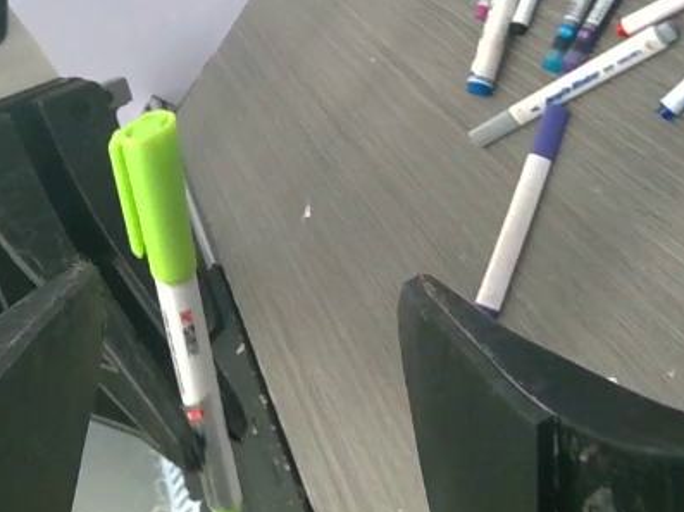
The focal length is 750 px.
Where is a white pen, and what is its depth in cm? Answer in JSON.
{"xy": [655, 38], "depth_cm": 36.4}
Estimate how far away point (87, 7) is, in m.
0.843
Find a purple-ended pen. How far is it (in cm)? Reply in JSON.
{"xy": [553, 121], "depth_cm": 40.1}
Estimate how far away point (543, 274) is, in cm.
38.1
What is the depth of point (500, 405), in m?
0.085
